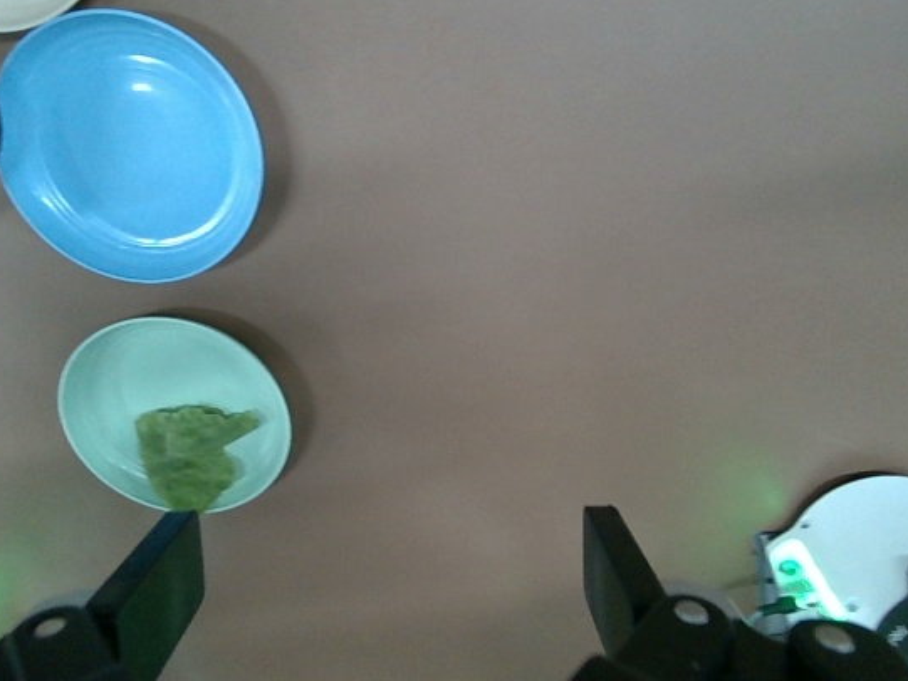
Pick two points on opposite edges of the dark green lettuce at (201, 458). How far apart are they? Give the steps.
Actual size ≈ 8.3 cm
Edge pixels: (140, 454), (239, 461)
Size in the image = √((239 − 140)² + (461 − 454)²) = 99 px
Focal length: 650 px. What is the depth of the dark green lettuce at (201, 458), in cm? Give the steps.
Depth = focal length × actual size ÷ size in the image = 650 × 8.3 ÷ 99 = 54.5 cm
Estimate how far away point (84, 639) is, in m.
0.100
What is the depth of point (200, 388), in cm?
55.8
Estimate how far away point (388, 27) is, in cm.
45.0
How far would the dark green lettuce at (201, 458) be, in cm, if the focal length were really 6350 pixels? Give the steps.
Depth = focal length × actual size ÷ size in the image = 6350 × 8.3 ÷ 99 = 532.4 cm
